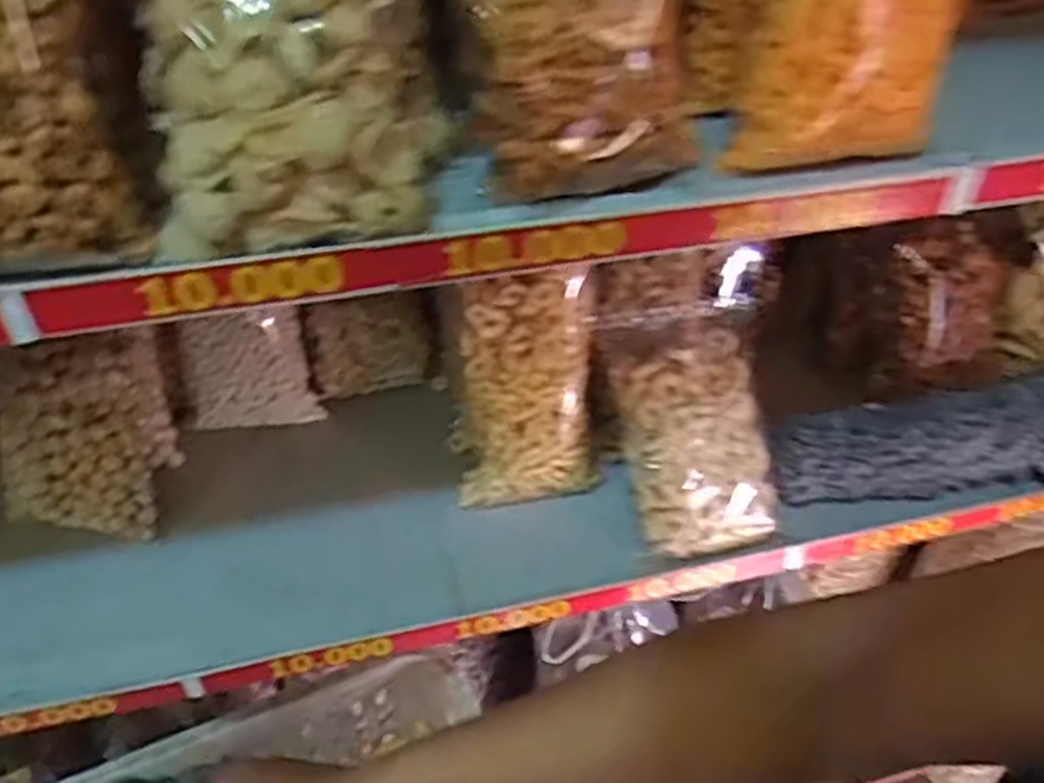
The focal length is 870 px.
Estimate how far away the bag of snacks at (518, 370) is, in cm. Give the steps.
Opposite edges: (521, 273), (521, 502)
Actual size ≈ 18.4 cm
Apparent size = 502 − 273 = 229 px
Depth = focal length × actual size ÷ apparent size = 870 × 18.4 ÷ 229 = 69.9 cm
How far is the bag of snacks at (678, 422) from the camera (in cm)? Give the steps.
Opposite edges: (665, 315), (716, 551)
Actual size ≈ 19.7 cm
Apparent size = √((716 − 665)² + (551 − 315)²) = 241 px
Depth = focal length × actual size ÷ apparent size = 870 × 19.7 ÷ 241 = 71.1 cm
